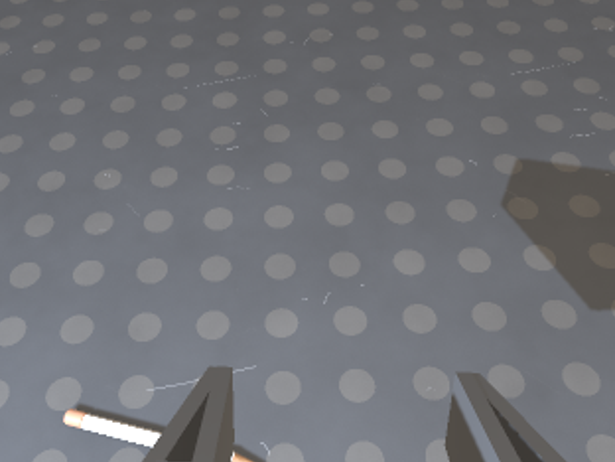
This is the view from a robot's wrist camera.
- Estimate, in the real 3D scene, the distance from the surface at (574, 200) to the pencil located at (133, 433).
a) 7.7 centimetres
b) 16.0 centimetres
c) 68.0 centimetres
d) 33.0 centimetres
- d
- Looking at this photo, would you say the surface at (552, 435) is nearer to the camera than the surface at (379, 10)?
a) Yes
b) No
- a
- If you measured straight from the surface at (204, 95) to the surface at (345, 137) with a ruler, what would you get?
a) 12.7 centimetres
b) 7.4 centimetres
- a
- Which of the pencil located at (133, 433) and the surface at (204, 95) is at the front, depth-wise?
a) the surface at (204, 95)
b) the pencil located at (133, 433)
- b
